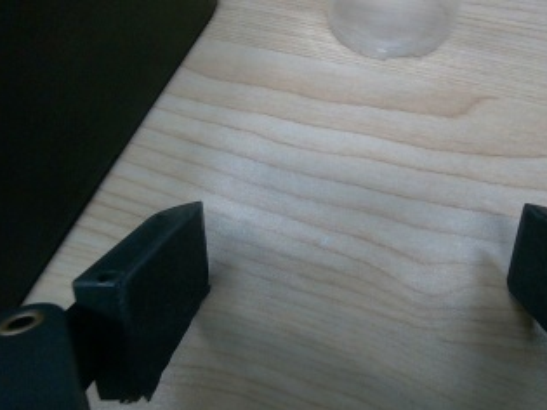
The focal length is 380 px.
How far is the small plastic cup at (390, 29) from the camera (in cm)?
14.6
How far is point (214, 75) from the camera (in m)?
0.137
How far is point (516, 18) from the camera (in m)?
0.149
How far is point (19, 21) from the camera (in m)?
0.079
